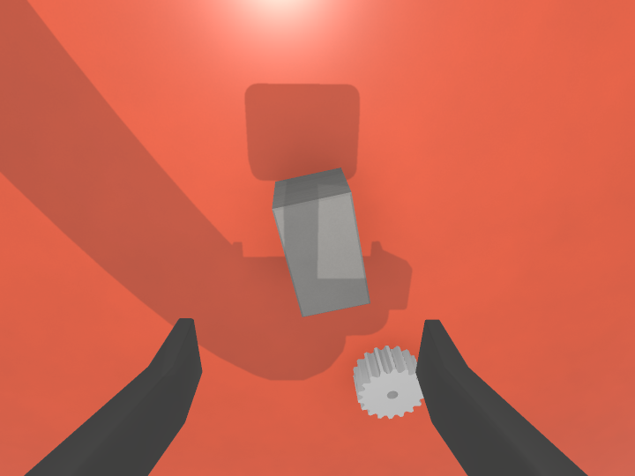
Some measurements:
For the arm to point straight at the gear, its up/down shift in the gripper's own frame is 11 cm down.
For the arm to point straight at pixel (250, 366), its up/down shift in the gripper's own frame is 11 cm down.
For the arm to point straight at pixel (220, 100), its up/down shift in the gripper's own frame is 6 cm up.
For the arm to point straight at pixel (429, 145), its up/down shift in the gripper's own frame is 4 cm up.
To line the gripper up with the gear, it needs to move 5 cm to the right.
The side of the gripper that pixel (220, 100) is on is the left.
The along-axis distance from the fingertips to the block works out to 6 cm.
